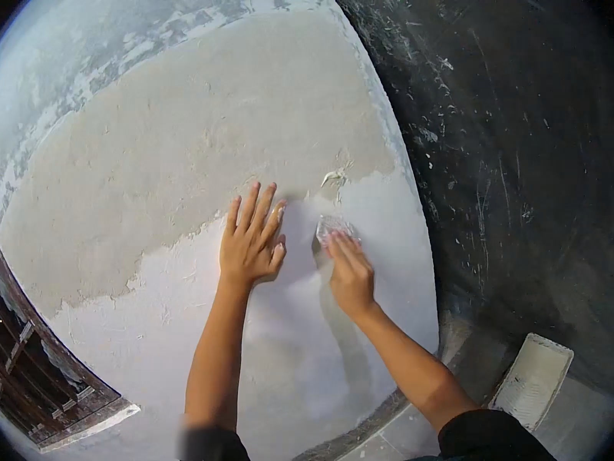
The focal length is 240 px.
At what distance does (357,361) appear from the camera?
605 mm

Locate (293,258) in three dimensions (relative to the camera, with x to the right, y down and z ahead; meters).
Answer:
(-0.024, 0.051, 0.436)

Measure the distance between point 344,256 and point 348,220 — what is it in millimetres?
115

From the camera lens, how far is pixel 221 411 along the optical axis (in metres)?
0.210

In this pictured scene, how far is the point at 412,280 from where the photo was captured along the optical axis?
2.036 feet

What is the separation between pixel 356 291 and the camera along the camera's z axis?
34.7 centimetres

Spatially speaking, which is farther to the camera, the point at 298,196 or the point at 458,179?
the point at 458,179

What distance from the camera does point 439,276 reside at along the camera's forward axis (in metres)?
1.128

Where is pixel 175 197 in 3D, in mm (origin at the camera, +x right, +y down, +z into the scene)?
(-203, -51, 323)

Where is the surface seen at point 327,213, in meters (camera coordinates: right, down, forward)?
(0.039, -0.033, 0.444)

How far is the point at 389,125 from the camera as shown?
18.50 inches

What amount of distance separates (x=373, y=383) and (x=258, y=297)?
59.6cm

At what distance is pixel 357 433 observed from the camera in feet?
2.596

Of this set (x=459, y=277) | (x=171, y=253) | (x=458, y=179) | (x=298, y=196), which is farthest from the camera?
(x=459, y=277)

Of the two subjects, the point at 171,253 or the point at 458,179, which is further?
the point at 458,179

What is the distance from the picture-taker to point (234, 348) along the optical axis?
0.286m

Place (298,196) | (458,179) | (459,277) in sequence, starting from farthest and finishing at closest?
(459,277) > (458,179) > (298,196)

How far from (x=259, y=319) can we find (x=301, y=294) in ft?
0.325

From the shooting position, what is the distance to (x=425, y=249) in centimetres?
61.5

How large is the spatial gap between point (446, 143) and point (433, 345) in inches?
31.48

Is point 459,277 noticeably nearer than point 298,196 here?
No

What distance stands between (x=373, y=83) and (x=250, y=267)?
1.491ft

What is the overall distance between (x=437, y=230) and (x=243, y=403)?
0.892 metres
